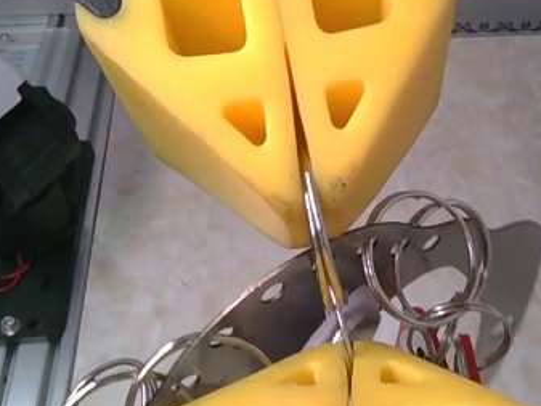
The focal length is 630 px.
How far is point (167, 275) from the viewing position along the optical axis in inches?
21.15

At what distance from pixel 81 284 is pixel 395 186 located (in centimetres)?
28.3

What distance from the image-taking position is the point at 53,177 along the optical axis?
1.556ft

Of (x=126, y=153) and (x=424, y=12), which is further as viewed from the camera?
(x=126, y=153)

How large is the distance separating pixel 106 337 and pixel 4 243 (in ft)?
0.36

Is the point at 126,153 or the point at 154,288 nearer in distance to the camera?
the point at 154,288

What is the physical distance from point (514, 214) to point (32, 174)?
1.323 ft

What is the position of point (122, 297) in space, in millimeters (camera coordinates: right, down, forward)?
(-114, 73, 525)

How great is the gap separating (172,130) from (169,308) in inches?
17.52

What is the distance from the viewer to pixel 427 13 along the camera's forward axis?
0.08 metres

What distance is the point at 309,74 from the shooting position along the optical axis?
79mm

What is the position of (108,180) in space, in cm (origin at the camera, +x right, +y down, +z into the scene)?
(-14.7, -2.2, 60.2)

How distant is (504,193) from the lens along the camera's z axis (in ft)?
1.90

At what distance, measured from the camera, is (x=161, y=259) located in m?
0.55

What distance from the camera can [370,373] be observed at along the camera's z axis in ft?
0.27

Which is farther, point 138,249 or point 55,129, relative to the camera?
point 138,249

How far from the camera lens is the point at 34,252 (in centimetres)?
53.5
